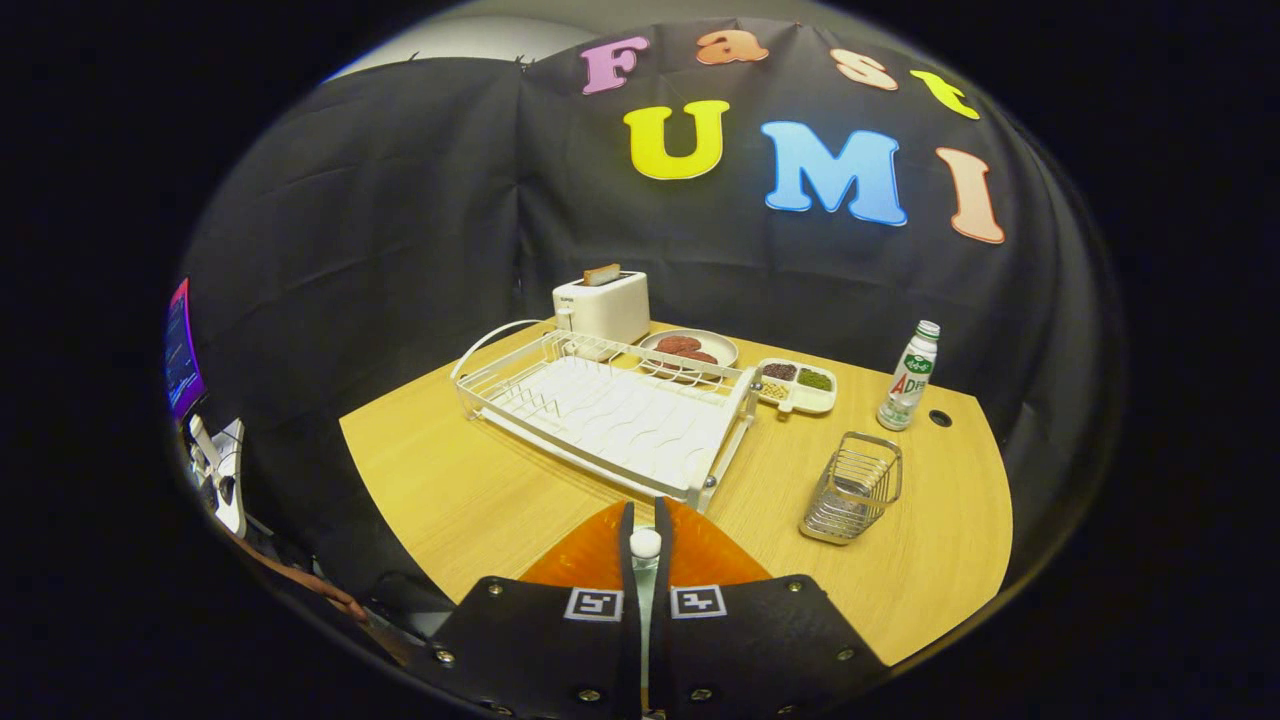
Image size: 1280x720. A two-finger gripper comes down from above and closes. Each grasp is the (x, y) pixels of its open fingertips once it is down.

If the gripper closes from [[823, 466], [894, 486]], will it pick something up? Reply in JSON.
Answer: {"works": true}

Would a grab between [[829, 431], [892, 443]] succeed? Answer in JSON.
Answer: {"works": false, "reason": "misses"}

